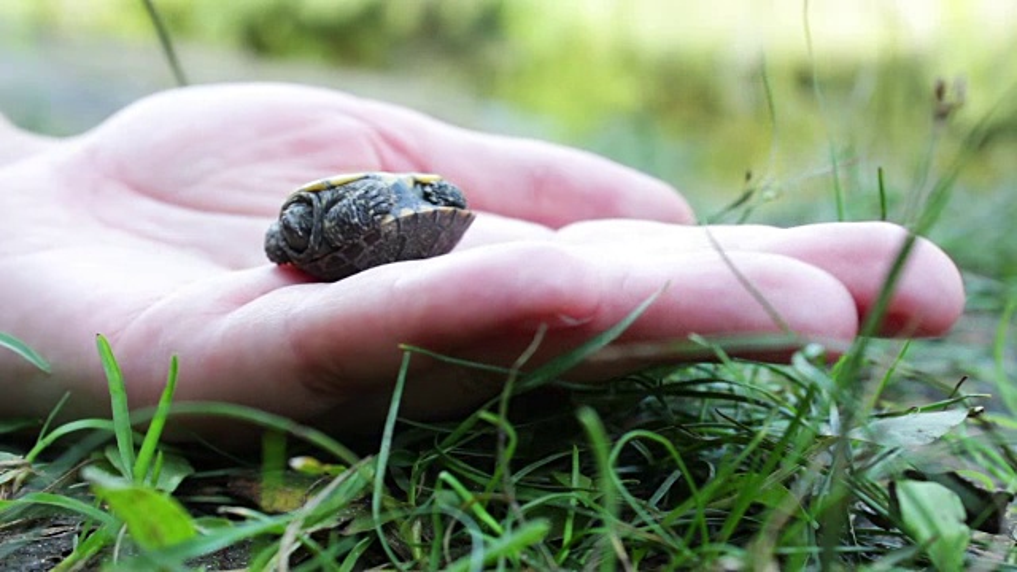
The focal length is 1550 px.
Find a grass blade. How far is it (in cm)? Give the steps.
Location: (118, 402)
Edges: (100, 334), (129, 469)
Apparent size = sqrt((129 - 100)^2 + (469 - 334)^2) = 138 px
True size: about 1.6 cm
Depth = focal length * true size / apparent size = 1550 * 1.6 / 138 = 18.0 cm
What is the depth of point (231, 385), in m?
0.192
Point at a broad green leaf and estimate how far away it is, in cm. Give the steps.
Location: (909, 428)
Edges: (850, 437), (966, 417)
Apparent size = sqrt((966 - 850)^2 + (437 - 417)^2) = 118 px
True size: about 1.4 cm
Depth = focal length * true size / apparent size = 1550 * 1.4 / 118 = 18.4 cm
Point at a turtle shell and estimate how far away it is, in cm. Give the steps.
Location: (366, 223)
Edges: (266, 239), (469, 210)
Apparent size = sqrt((469 - 266)^2 + (239 - 210)^2) = 205 px
True size: about 2.9 cm
Depth = focal length * true size / apparent size = 1550 * 2.9 / 205 = 21.9 cm
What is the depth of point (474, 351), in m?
0.179
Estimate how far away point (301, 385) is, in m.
0.187
